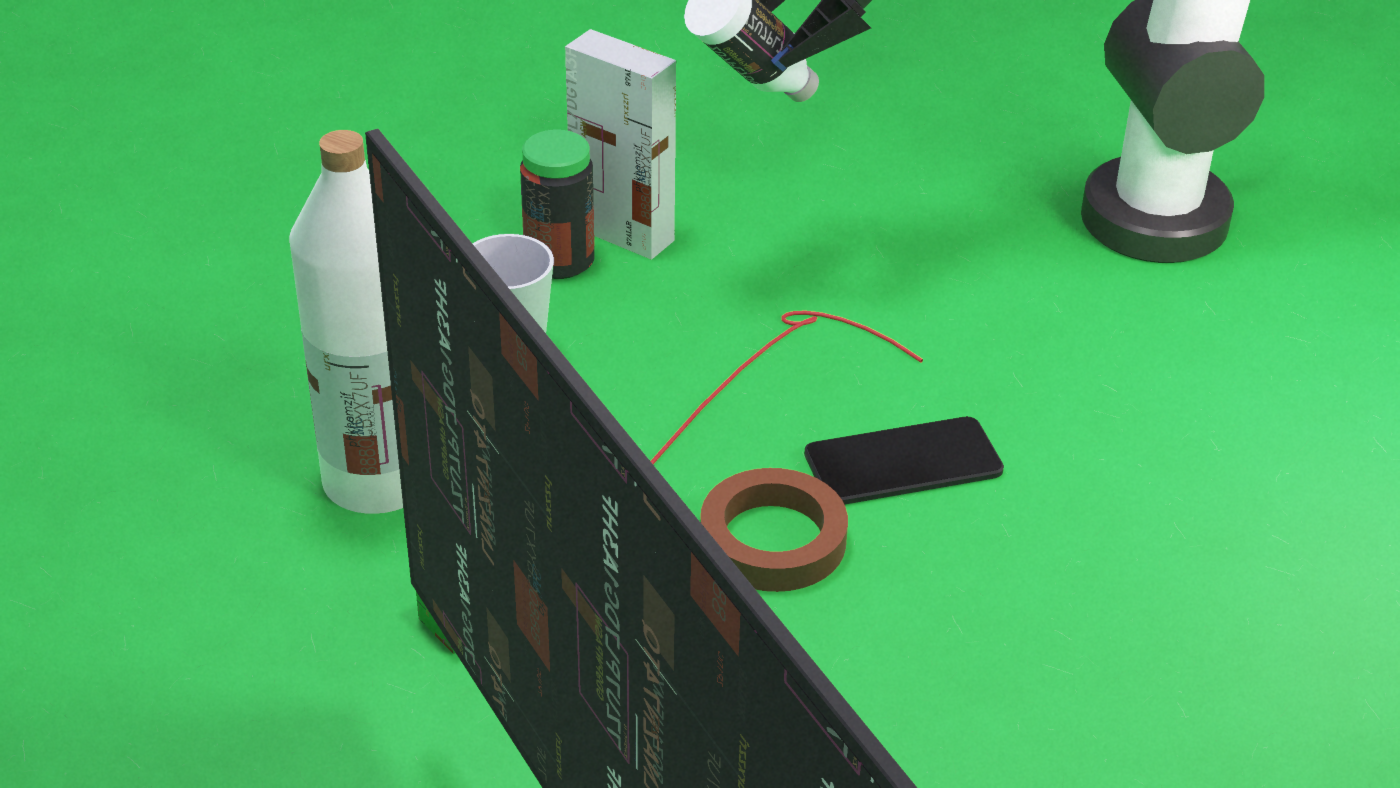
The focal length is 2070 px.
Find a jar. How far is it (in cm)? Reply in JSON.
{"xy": [559, 198], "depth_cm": 177.8}
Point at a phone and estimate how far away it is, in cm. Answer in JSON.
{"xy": [905, 459], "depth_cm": 164.7}
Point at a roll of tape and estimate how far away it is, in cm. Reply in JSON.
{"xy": [785, 495], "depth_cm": 160.5}
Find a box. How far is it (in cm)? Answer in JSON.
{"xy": [626, 137], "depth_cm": 179.8}
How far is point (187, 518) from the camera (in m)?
1.59
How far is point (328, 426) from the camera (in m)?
1.55
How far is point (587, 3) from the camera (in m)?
2.22
